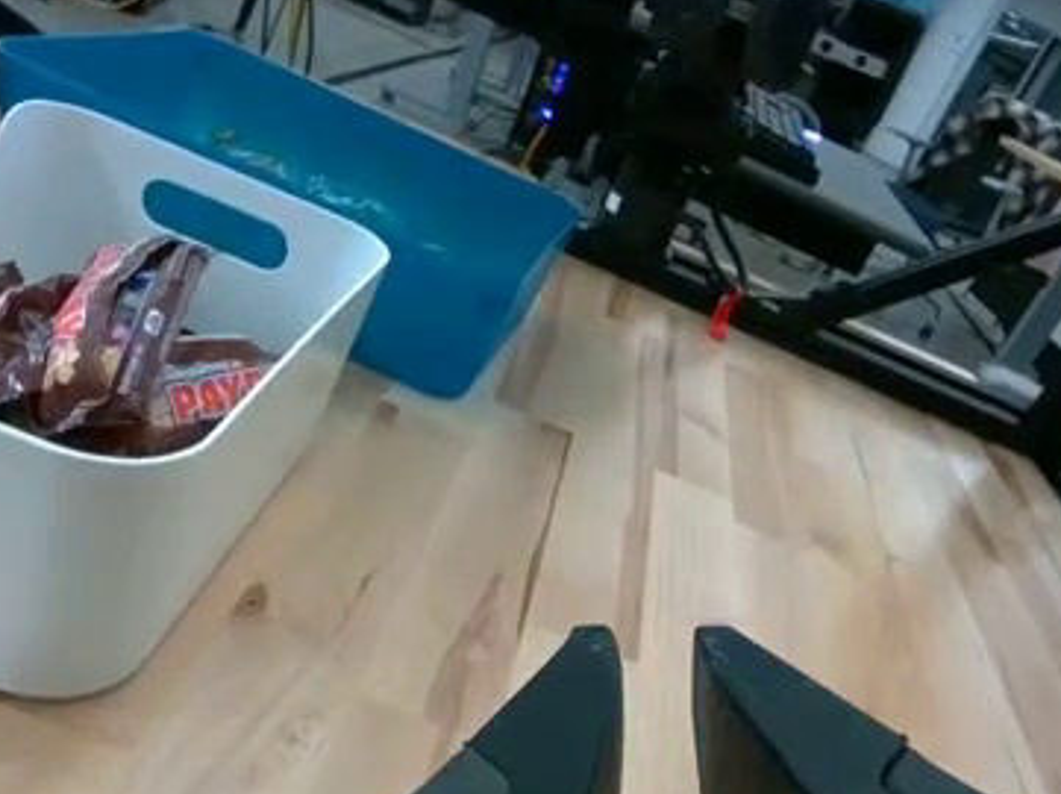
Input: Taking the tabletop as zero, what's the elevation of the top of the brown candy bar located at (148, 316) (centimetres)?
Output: 6.9 centimetres.
